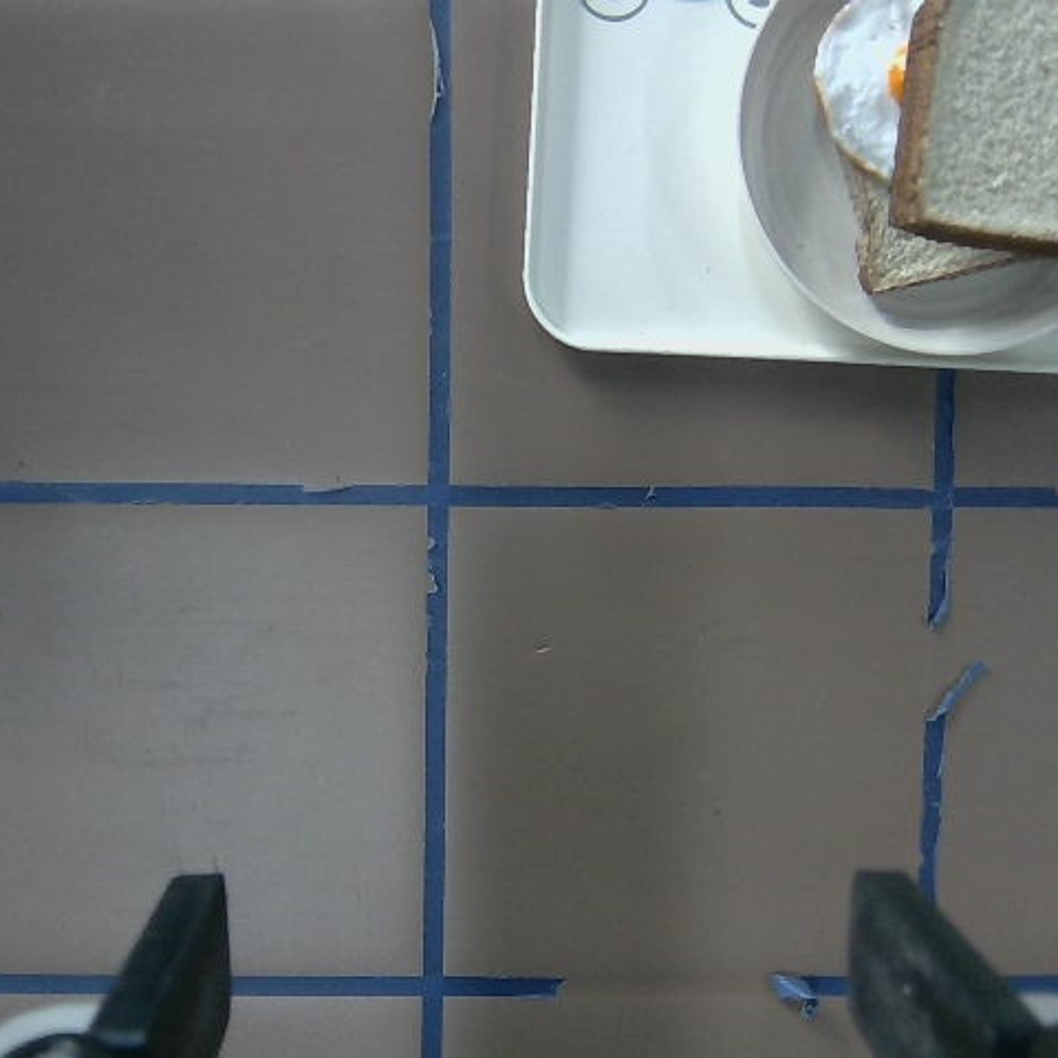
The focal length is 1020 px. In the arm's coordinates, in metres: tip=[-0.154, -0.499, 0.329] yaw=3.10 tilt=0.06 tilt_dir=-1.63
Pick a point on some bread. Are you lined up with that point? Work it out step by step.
Bread: pixel (1010, 148)
Spot straight below the gripper: (477, 623)
Offset right in the picture: about 0.228 m
Offset up in the picture: about 0.207 m
Picture right, in the arm's axes = (cos(yaw), sin(yaw)) = (cos(3.10), sin(3.10)) = (-0.999, 0.042)
Picture up, in the arm's axes = (-sin(yaw), cos(yaw)) = (-0.042, -0.999)
Move = offset right * picture right + offset up * picture up = 0.228 * (-0.999, 0.042) + 0.207 * (-0.042, -0.999) = (-0.236, -0.197) m
Goal = tip + move = (-0.154, -0.499) + (-0.236, -0.197) = (-0.390, -0.696) m
Length of the move = sqrt((-0.236)^2 + (-0.197)^2) = 0.307 m
Lined up (within 0.02 m)? 0.307 >= 0.02, so no
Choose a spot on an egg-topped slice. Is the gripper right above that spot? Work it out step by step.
Egg-topped slice: pixel (858, 71)
Spot straight below the gripper: (477, 623)
Offset right in the picture: about 0.171 m
Offset up in the picture: about 0.247 m
Picture right, in the arm's axes = (cos(yaw), sin(yaw)) = (cos(3.10), sin(3.10)) = (-0.999, 0.042)
Picture up, in the arm's axes = (-sin(yaw), cos(yaw)) = (-0.042, -0.999)
Move = offset right * picture right + offset up * picture up = 0.171 * (-0.999, 0.042) + 0.247 * (-0.042, -0.999) = (-0.181, -0.240) m
Goal = tip + move = (-0.154, -0.499) + (-0.181, -0.240) = (-0.335, -0.739) m
Length of the move = sqrt((-0.181)^2 + (-0.240)^2) = 0.301 m
Lined up (within 0.02 m)? 0.301 >= 0.02, so no
